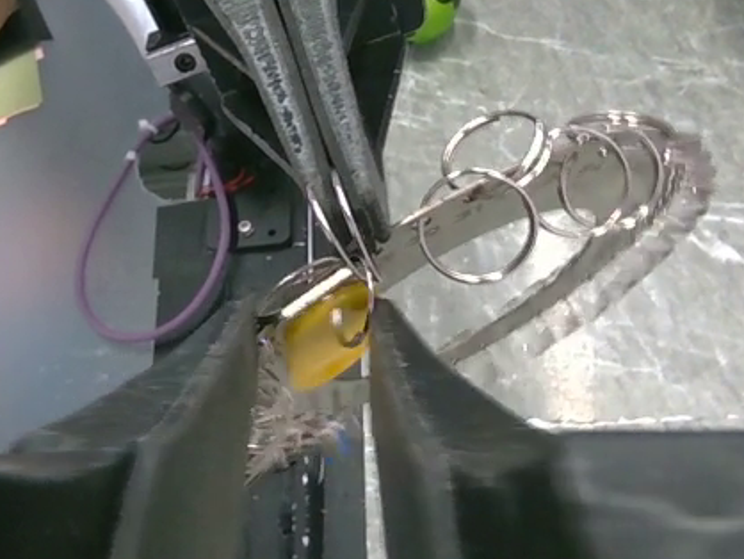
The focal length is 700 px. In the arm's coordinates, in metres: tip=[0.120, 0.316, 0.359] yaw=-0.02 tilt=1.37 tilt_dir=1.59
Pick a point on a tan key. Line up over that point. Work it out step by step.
Tan key: pixel (326, 315)
Where the gripper would land: (310, 312)
Gap right in the image ≈ 0.005 m
Gap up in the image ≈ -0.005 m
Image right, in the arm's axes = (cos(yaw), sin(yaw)) = (cos(-0.02), sin(-0.02)) = (1.000, -0.020)
Image up, in the arm's axes = (-sin(yaw), cos(yaw)) = (0.020, 1.000)
Move = gap right × image right + gap up × image up = 0.005 × (1.000, -0.020) + (-0.005) × (0.020, 1.000) = (0.005, -0.005) m
New position = tip + move = (0.120, 0.316) + (0.005, -0.005) = (0.125, 0.311) m
Distance to move = √(0.005² + (-0.005)²) = 0.007 m
Already lined up (within 0.02 m)? 0.007 < 0.02, so yes
